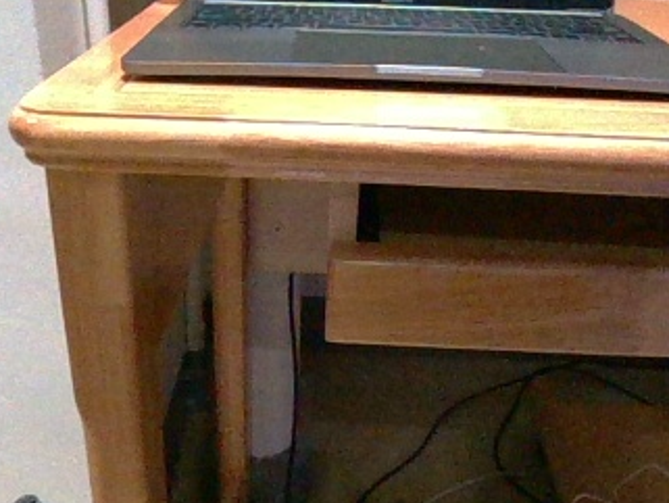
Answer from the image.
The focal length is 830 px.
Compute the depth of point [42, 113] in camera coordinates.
35.7 cm
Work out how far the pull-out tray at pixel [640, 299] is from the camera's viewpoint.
39.8 cm
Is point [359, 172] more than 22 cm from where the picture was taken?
yes
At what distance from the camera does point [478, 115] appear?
37.8 cm
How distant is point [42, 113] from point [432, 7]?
31.1 cm
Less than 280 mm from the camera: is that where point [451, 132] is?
no
